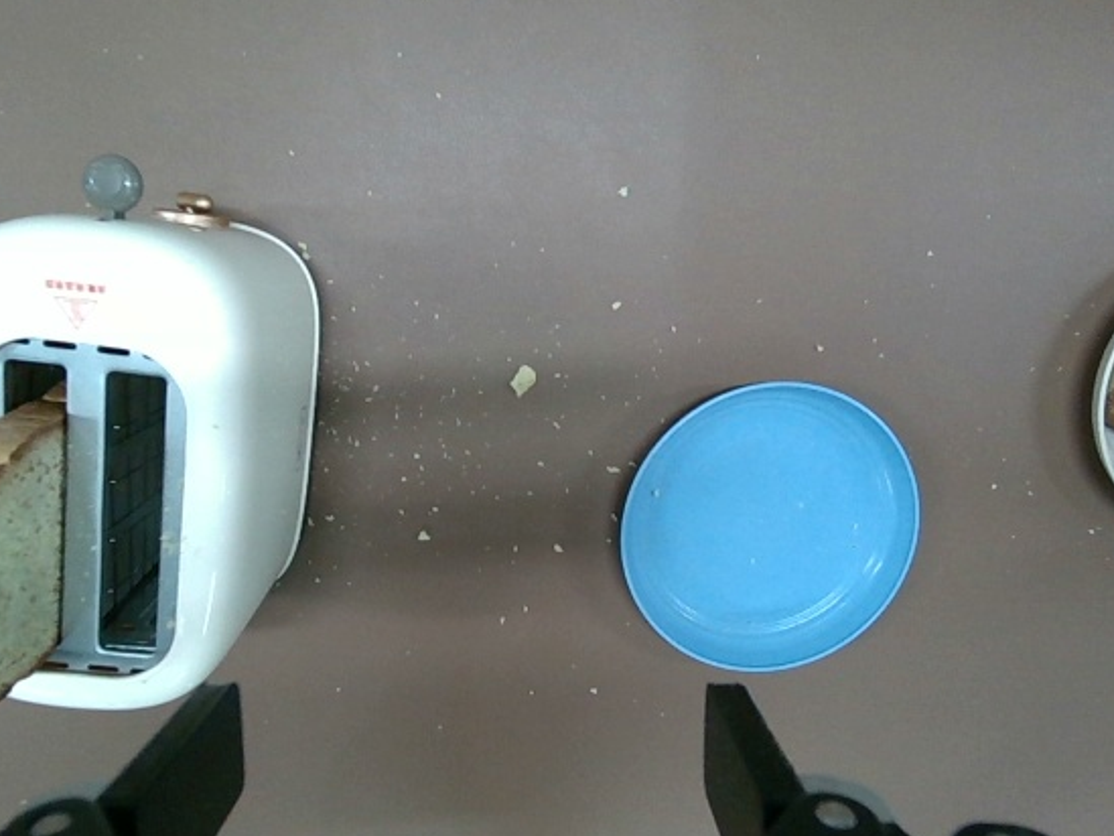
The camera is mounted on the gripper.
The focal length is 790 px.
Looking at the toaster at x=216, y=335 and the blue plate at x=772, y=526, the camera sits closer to the toaster.
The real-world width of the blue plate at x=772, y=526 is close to 8 inches.
